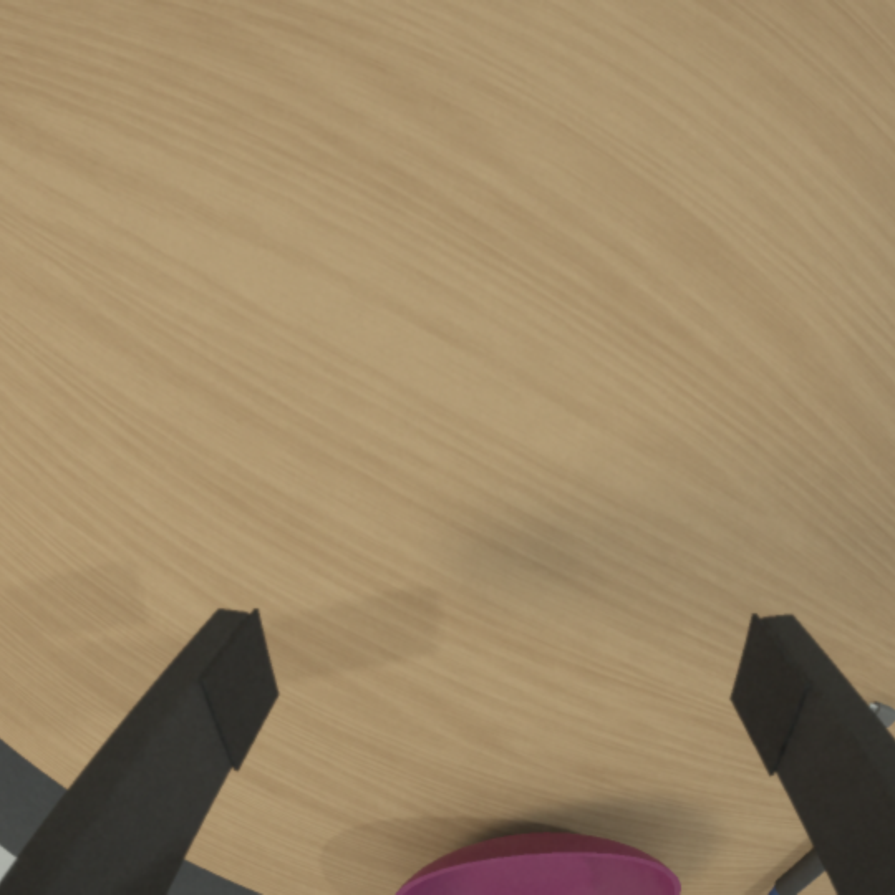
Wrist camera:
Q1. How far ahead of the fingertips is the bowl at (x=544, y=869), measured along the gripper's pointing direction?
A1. ~58 millimeters

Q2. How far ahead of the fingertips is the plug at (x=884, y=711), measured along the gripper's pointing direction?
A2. ~57 millimeters

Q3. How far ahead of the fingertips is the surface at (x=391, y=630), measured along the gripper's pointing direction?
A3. ~54 millimeters

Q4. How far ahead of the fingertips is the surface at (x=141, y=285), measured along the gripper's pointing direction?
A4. ~47 millimeters

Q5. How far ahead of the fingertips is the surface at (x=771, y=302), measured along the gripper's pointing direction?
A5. ~54 millimeters

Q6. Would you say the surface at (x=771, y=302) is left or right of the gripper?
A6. right

